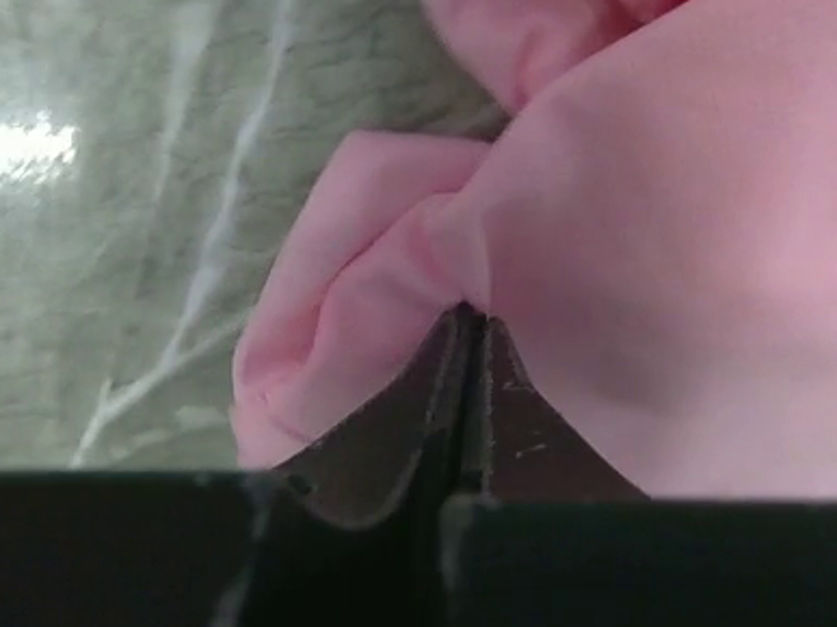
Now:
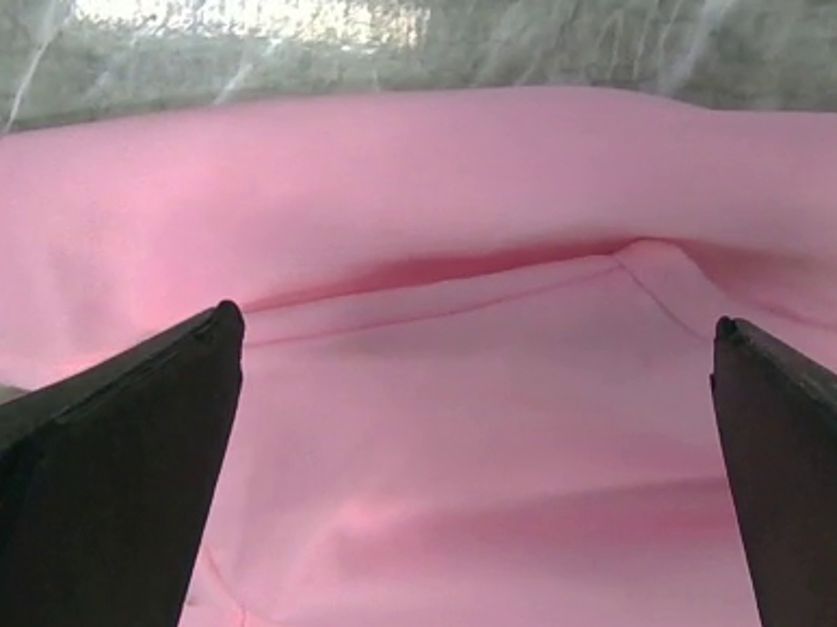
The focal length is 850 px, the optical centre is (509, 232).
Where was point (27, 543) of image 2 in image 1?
on the gripper
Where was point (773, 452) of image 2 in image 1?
on the gripper
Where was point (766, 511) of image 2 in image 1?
on the gripper
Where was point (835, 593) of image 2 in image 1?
on the gripper
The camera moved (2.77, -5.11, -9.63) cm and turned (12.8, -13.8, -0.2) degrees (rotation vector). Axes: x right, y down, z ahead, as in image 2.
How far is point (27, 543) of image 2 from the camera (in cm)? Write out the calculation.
Same point in image 1: it moves with the camera, so can't triangulate
Depth by eye ≈ 8.4 cm
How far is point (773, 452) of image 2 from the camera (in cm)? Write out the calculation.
Same point in image 1: it moves with the camera, so can't triangulate
Depth by eye ≈ 11.7 cm
